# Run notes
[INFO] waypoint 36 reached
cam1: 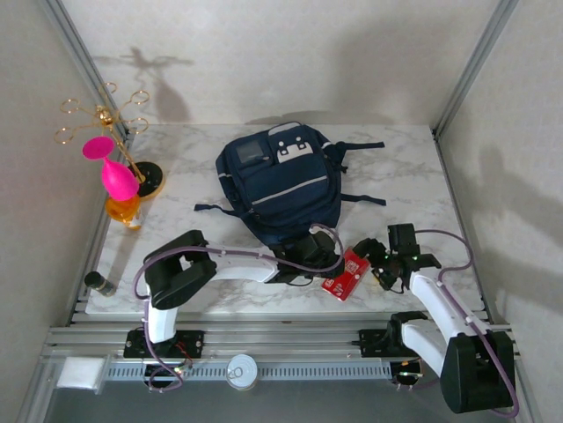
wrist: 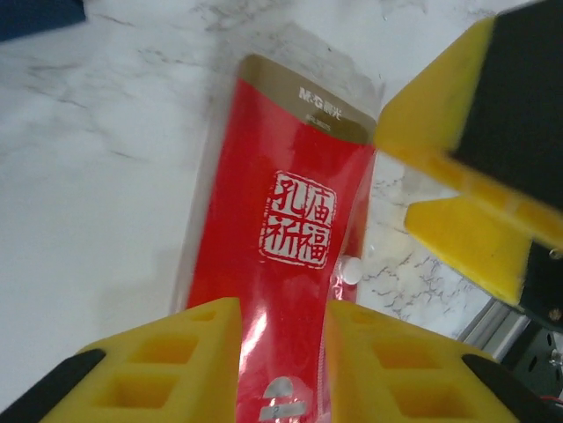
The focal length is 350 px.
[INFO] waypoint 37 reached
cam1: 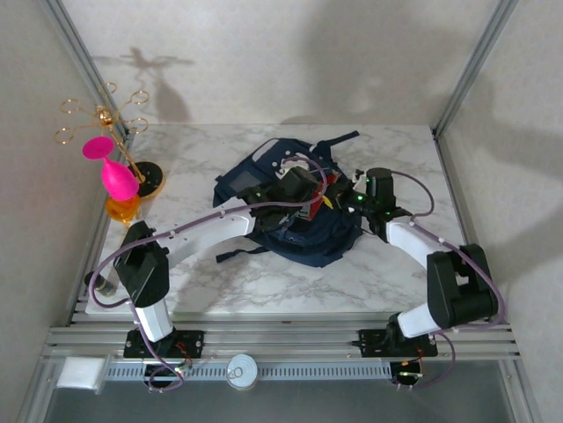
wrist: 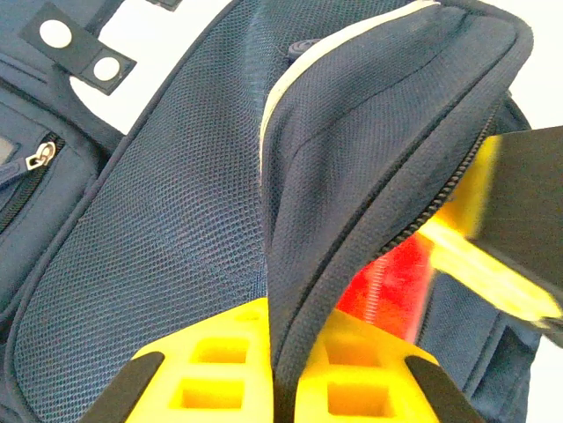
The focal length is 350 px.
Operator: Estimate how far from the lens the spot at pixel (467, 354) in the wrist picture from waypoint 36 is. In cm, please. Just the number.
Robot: 6.3
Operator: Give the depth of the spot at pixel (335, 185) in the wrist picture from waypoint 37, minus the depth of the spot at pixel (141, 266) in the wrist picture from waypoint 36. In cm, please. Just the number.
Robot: -4.1
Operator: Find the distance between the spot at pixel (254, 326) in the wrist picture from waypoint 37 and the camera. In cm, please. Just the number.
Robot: 7.3
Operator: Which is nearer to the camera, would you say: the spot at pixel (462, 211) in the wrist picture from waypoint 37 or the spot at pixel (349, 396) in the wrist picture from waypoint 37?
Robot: spot at pixel (349, 396) in the wrist picture from waypoint 37
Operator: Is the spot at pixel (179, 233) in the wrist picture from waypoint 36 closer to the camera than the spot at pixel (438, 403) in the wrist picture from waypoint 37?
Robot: no
